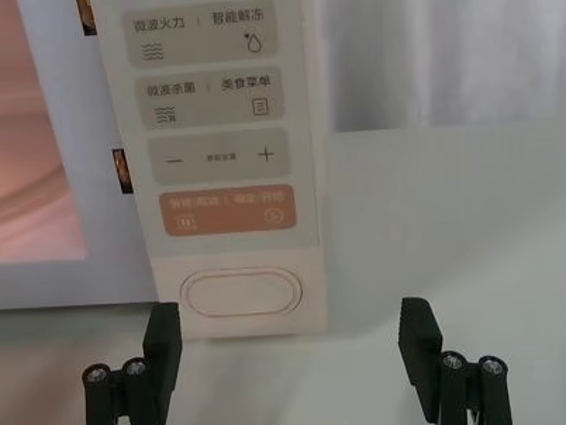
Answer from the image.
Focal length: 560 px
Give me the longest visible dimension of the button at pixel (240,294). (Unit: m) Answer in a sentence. Taking its longest dimension, the button at pixel (240,294) measures about 0.057 m.
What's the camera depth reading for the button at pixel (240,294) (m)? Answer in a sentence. Measured from the camera, the button at pixel (240,294) is 0.265 m away.
